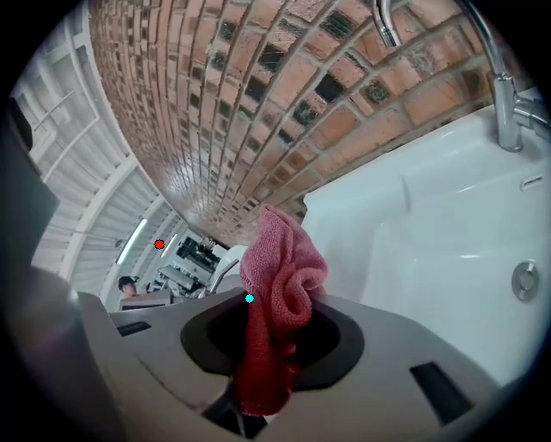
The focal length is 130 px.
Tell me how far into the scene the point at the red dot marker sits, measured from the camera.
roughly 122.3 inches
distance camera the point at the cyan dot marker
roughly 3.5 inches
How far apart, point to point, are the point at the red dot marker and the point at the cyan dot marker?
roughly 179.2 inches
